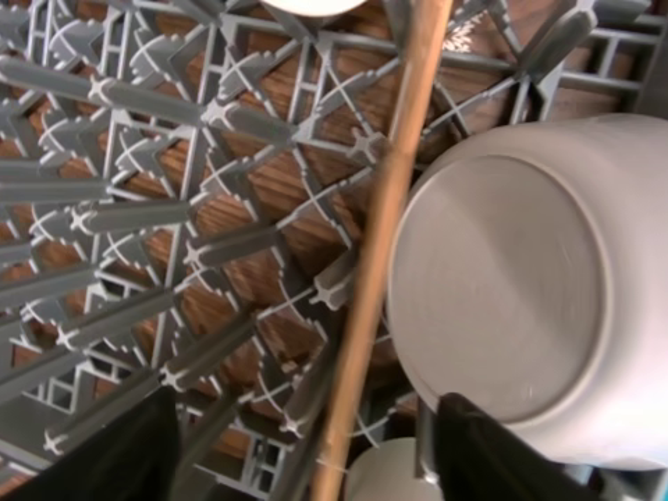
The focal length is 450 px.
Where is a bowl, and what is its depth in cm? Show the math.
Pixel: (546, 280)
Endpoints: (570, 120), (570, 462)
Span in pixels = 462 - 120 = 342 px
True span ≈ 9.3 cm
Depth = focal length × true span / span in pixels = 450 × 9.3 / 342 = 12.2 cm
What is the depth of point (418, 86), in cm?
20.8
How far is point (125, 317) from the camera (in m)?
0.223
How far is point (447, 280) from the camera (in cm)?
14.4
